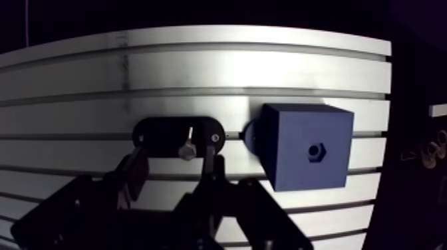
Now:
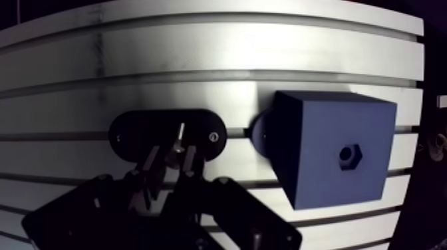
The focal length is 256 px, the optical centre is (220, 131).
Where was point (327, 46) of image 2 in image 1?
[305, 68]
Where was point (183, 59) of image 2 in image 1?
[192, 78]
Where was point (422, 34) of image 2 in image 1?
[389, 54]
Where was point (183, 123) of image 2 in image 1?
[191, 127]
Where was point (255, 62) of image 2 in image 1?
[248, 81]
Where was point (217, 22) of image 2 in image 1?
[219, 50]
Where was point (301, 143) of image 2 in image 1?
[278, 142]
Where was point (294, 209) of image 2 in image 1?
[274, 190]
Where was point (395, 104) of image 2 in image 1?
[352, 113]
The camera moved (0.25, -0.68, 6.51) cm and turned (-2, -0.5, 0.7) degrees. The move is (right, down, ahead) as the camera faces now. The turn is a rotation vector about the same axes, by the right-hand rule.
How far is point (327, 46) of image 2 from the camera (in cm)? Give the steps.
In image 1: (305, 68)
Lens distortion: too large to triangulate
Depth ≈ 20.2 cm
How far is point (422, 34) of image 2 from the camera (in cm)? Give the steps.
In image 1: (389, 54)
Lens distortion: too large to triangulate
Depth ≈ 19.7 cm
